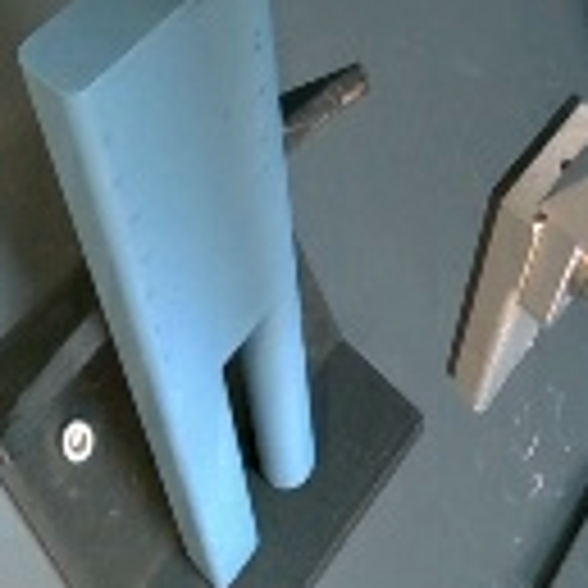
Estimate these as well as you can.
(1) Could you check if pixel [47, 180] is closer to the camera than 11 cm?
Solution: nope
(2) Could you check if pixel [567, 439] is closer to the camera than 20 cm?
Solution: nope
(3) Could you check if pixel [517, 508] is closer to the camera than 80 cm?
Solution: yep
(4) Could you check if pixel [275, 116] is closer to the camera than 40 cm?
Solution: yep
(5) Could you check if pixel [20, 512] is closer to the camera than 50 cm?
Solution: yep
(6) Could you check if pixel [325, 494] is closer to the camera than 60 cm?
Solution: yep
